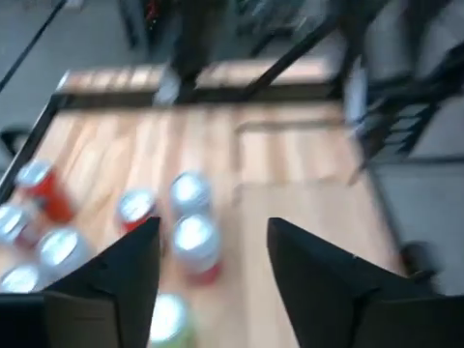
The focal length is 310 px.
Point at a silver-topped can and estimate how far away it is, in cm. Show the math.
Position in the image: (10, 227)
Opposite edges: (8, 244), (18, 205)
Span in pixels = sqrt((18 - 8)^2 + (244 - 205)^2) = 40 px
Real span ≈ 6.3 cm
Depth = focal length * real span / span in pixels = 310 * 6.3 / 40 = 48.8 cm
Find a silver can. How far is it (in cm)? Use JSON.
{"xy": [65, 251], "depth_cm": 42.2}
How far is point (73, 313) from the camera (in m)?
0.043
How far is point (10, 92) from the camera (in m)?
2.541
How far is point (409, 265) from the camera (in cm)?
46.0
